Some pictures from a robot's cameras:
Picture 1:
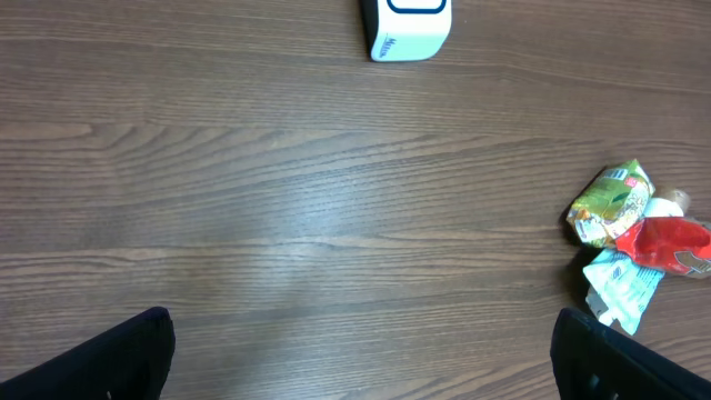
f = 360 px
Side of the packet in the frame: right.
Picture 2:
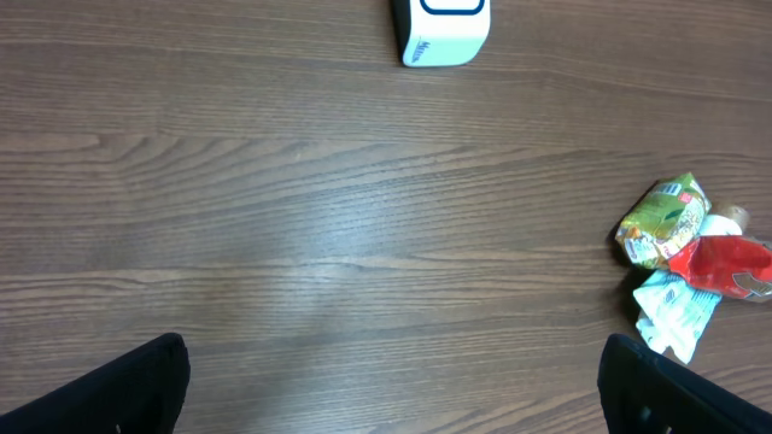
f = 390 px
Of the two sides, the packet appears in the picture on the right.
